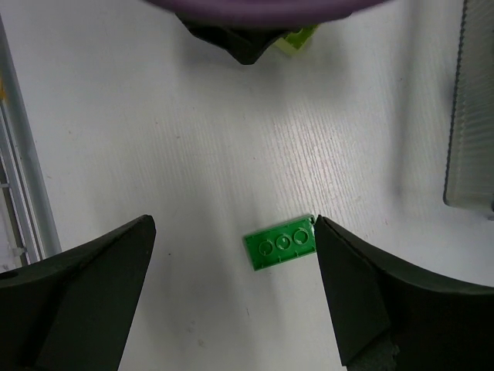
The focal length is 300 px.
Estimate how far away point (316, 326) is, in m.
0.275
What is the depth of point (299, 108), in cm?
27.2
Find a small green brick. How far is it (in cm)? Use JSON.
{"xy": [287, 241], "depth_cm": 27.0}
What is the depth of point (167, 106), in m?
0.276
